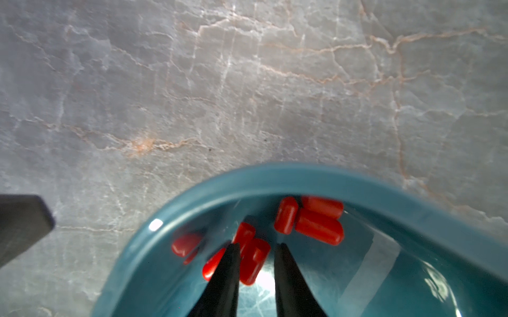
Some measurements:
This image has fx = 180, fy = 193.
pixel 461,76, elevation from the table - 0.000 m
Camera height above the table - 0.101 m
